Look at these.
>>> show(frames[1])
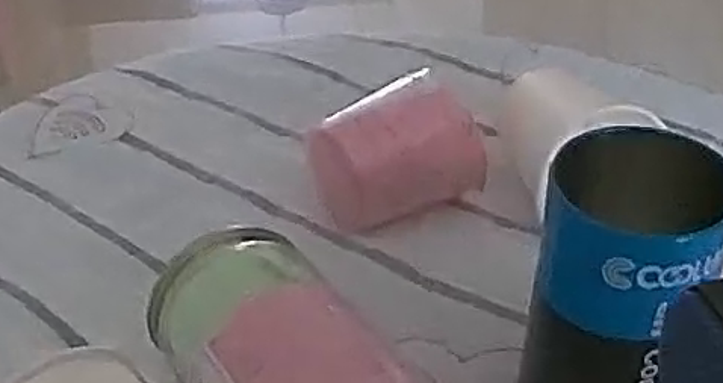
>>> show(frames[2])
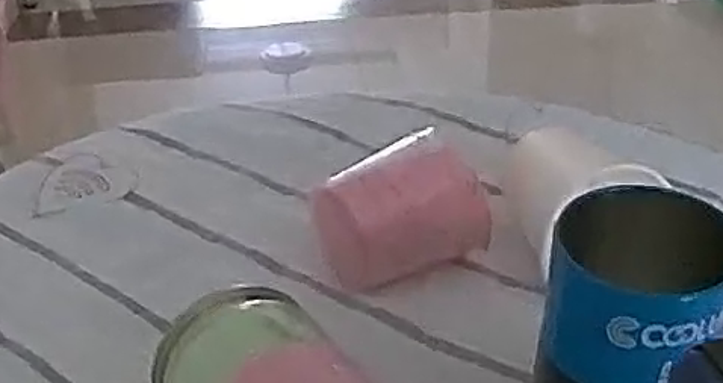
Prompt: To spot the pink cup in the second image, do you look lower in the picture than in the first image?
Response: Yes

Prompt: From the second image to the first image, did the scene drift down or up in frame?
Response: Up

